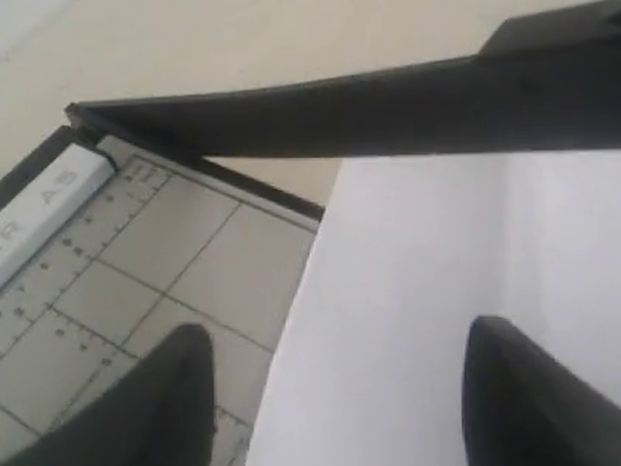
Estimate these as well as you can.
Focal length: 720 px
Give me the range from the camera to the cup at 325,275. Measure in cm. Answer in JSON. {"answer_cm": null}
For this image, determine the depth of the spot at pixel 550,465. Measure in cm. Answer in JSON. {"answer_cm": 8.2}
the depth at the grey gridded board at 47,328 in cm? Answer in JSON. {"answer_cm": 22.4}
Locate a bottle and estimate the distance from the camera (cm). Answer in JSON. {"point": null, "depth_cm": null}
